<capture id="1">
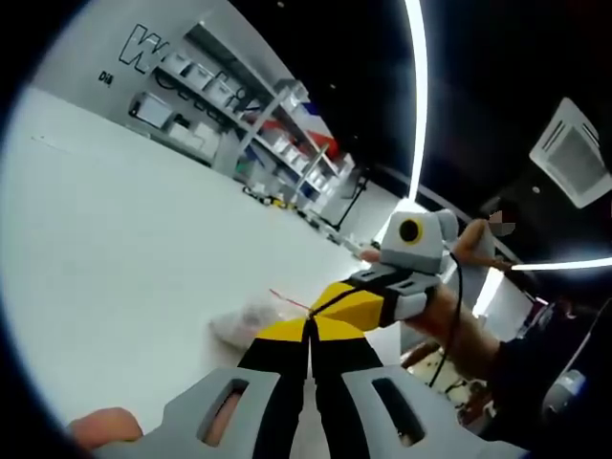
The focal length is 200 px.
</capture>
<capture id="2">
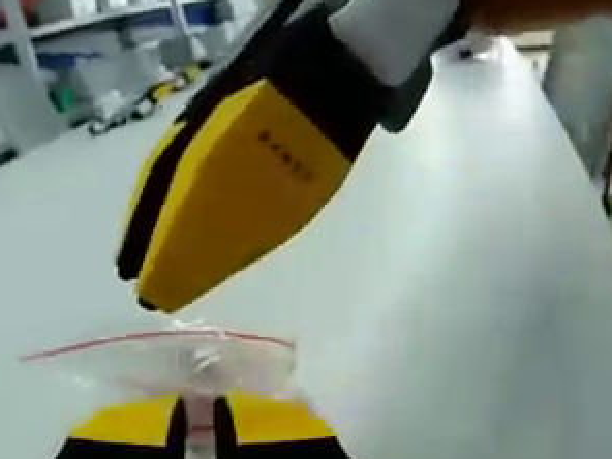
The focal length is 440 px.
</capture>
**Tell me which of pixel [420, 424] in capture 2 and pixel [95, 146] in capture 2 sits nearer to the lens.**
Pixel [420, 424] in capture 2

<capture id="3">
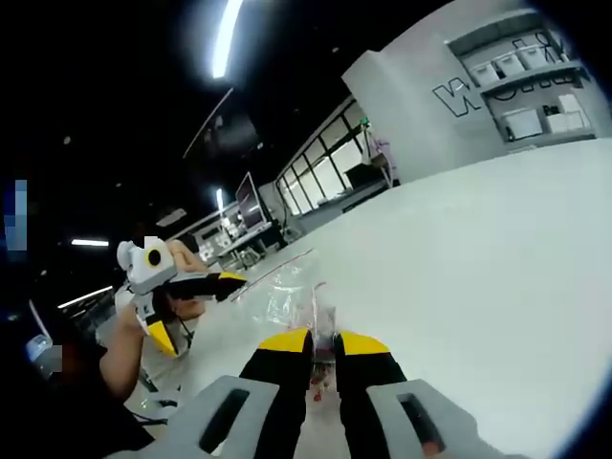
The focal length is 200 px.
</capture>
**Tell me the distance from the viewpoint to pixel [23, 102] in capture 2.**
1.52 m

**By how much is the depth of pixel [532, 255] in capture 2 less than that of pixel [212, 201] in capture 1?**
0.28 m

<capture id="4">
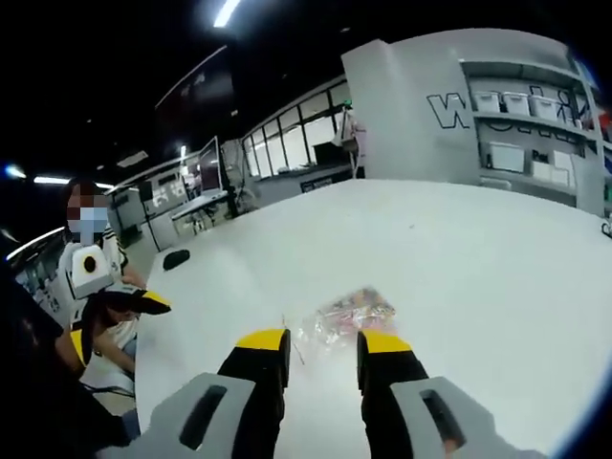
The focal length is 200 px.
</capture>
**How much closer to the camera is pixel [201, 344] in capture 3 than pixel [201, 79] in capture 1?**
1.08 m

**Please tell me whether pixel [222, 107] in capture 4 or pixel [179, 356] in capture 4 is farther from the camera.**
Pixel [222, 107] in capture 4

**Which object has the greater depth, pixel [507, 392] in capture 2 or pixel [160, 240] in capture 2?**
Pixel [507, 392] in capture 2

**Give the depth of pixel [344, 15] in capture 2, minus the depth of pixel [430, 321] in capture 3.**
-0.05 m

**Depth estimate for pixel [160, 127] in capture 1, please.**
1.44 m

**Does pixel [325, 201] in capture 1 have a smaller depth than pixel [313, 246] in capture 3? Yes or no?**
No

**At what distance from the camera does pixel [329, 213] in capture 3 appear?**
2.72 m

